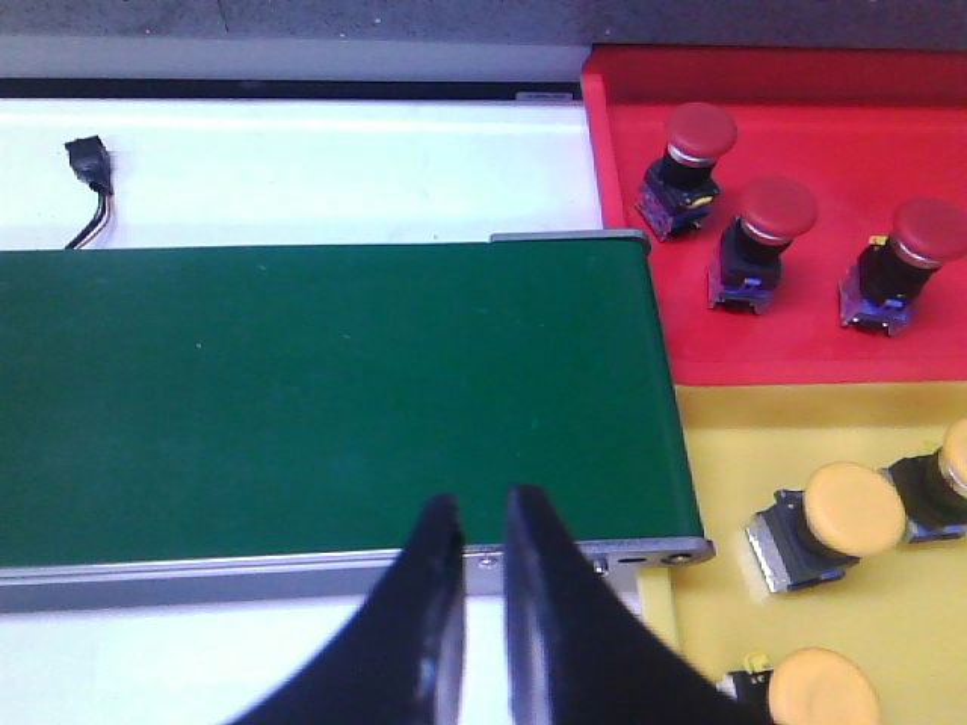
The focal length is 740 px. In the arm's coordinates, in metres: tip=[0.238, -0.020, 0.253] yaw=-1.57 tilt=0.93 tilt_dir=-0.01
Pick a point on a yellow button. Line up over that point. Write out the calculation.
Yellow button: at (854, 509)
Where the gripper would land: (497, 551)
Gap right in the picture ≈ 0.143 m
Gap up in the picture ≈ 0.066 m
Picture right, in the arm's axes = (cos(yaw), sin(yaw)) = (cos(-1.57), sin(-1.57)) = (0.001, -1.000)
Picture up, in the arm's axes = (-sin(yaw), cos(yaw)) = (1.000, 0.001)
Move = gap right * picture right + gap up * picture up = 0.143 * (0.001, -1.000) + 0.066 * (1.000, 0.001) = (0.066, -0.143) m
Target = tip + move = (0.238, -0.020) + (0.066, -0.143) = (0.304, -0.163) m
Length of the move = sqrt(0.066^2 + (-0.143)^2) = 0.157 m
Lined up before the move (within 0.02 m)? 0.157 >= 0.02, so no
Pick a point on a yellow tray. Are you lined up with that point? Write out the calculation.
Yellow tray: at (895, 618)
Where the gripper would land: (497, 551)
Gap right in the picture ≈ 0.186 m
Gap up in the picture ≈ 0.042 m, ignoring height (the point only appears below the landing spot because of the viewpoint)
Picture right, in the arm's axes = (cos(yaw), sin(yaw)) = (cos(-1.57), sin(-1.57)) = (0.001, -1.000)
Picture up, in the arm's axes = (-sin(yaw), cos(yaw)) = (1.000, 0.001)
Move = gap right * picture right + gap up * picture up = 0.186 * (0.001, -1.000) + 0.042 * (1.000, 0.001) = (0.042, -0.186) m
Target = tip + move = (0.238, -0.020) + (0.042, -0.186) = (0.280, -0.206) m
Length of the move = sqrt(0.042^2 + (-0.186)^2) = 0.191 m
Lined up (within 0.02 m)? 0.191 >= 0.02, so no
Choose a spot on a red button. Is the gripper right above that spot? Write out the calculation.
Red button: at (700, 129)
Where the gripper would land: (497, 551)
Gap right in the picture ≈ 0.116 m
Gap up in the picture ≈ 0.271 m
Picture right, in the arm's axes = (cos(yaw), sin(yaw)) = (cos(-1.57), sin(-1.57)) = (0.001, -1.000)
Picture up, in the arm's axes = (-sin(yaw), cos(yaw)) = (1.000, 0.001)
Move = gap right * picture right + gap up * picture up = 0.116 * (0.001, -1.000) + 0.271 * (1.000, 0.001) = (0.271, -0.116) m
Target = tip + move = (0.238, -0.020) + (0.271, -0.116) = (0.509, -0.136) m
Length of the move = sqrt(0.271^2 + (-0.116)^2) = 0.295 m
Lined up (within 0.02 m)? 0.295 >= 0.02, so no
